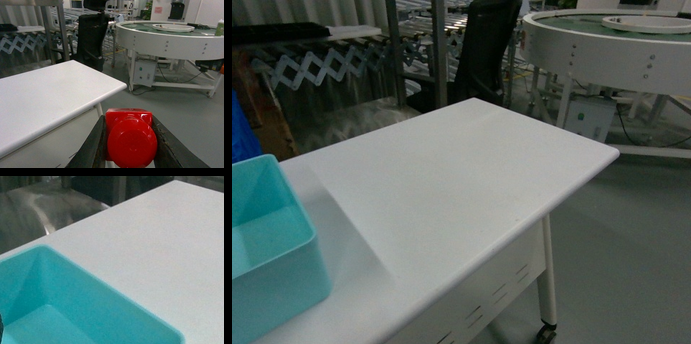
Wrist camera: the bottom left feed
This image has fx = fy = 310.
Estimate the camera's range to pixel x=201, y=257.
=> 60.6 cm
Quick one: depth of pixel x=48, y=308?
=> 45.7 cm
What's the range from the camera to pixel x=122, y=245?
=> 63.5 cm
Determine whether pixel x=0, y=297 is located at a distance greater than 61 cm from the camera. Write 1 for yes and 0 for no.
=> 0
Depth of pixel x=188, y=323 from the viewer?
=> 45.1 cm
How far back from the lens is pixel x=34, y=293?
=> 44.3 cm
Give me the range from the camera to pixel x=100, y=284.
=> 35.4 cm
